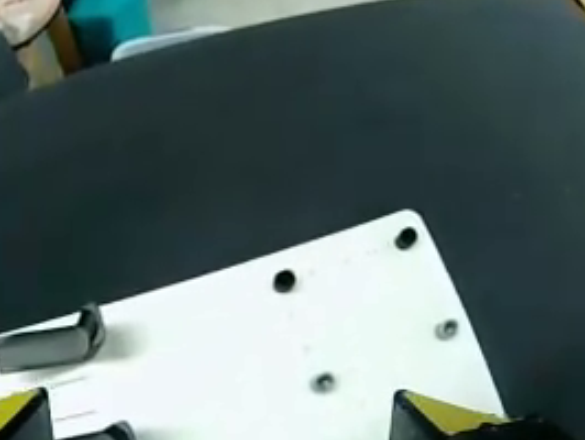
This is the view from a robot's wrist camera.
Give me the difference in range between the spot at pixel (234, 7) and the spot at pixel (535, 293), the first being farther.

1173 millimeters

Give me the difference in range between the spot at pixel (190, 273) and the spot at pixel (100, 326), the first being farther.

62 millimeters

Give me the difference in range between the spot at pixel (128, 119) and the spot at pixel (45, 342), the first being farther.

99 millimeters

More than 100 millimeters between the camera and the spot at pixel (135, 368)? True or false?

true

